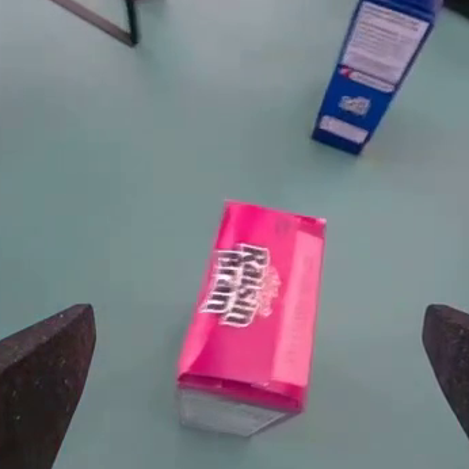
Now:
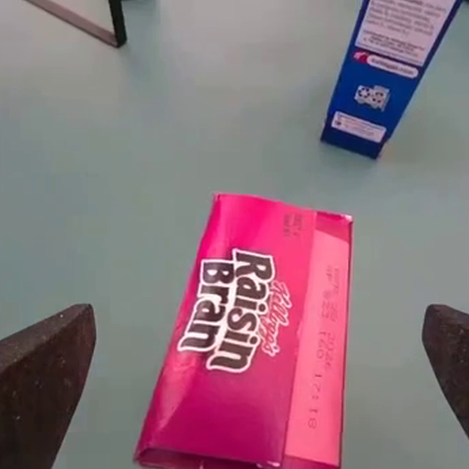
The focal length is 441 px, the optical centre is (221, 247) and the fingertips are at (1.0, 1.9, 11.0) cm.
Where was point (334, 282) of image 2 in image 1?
[309, 267]
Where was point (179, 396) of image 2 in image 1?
[203, 341]
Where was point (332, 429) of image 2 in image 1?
[303, 364]
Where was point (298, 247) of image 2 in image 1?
[286, 242]
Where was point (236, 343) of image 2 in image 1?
[242, 308]
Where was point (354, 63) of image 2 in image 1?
[340, 77]
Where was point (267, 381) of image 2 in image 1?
[262, 333]
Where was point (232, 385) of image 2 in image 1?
[238, 335]
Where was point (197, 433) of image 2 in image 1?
[215, 364]
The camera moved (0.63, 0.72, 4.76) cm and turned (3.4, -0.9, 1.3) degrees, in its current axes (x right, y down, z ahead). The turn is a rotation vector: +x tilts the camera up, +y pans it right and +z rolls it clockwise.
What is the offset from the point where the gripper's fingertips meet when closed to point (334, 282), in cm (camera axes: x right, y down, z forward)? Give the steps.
Match in image 1: (309, 267)
Lens distortion: small, but the shift is too small to rely on once the turn is undone
Estimated depth ≈ 11.5 cm
Right of the camera = (x − centre x) × depth / focal length = (334 − 221) × 11.5 / 441 = 2.9 cm
Down from the camera = (y − centre y) × depth / focal length = (282 − 247) × 11.5 / 441 = 0.9 cm
From the fingertips = (right, down, depth) − fingertips = (2.9, 0.9, 11.5) − (1.0, 1.9, 11.0) = (1.9, -1.0, 0.5) cm
Between the fingers? maybe
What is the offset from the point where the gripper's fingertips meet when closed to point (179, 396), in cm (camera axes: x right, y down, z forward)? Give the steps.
Match in image 1: (203, 341)
Lens distortion: small
Without the rotation = (203, 341) rotated by (-3.4, 0.9, -1.3) degrees = (212, 369)
Shift in x = 212 − 179 = 33 px
Pixels from centre = 212 − 221 = -9 px
Depth = (focal length × move right − pixels from centre × move ahead) / shift = (441 × 0.63 − (-9) × 4.76) / 33 = (277.83 − (-42.84)) / 33 = 320.67 / 33 = 9.7 cm
Right of the camera = (x − centre x) × depth / focal length = (179 − 221) × 9.7 / 441 = -0.9 cm
Down from the camera = (y − centre y) × depth / focal length = (396 − 247) × 9.7 / 441 = 3.3 cm
From the fingertips = (right, down, depth) − fingertips = (-0.9, 3.3, 9.7) − (1.0, 1.9, 11.0) = (-1.9, 1.4, -1.3) cm
Between the fingers? yes
